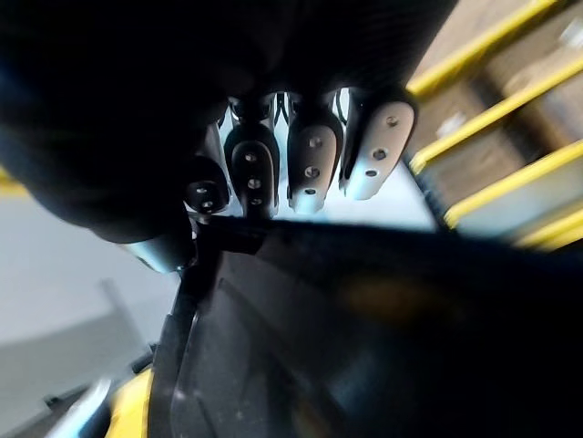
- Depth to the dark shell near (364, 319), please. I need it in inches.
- 2.3in
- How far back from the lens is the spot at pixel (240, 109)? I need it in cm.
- 8.7cm
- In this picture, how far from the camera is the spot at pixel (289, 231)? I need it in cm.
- 9.3cm
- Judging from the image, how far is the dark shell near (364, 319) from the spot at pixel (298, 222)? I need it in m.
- 0.043m
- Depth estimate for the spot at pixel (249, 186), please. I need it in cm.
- 10.5cm
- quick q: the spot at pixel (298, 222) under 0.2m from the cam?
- yes
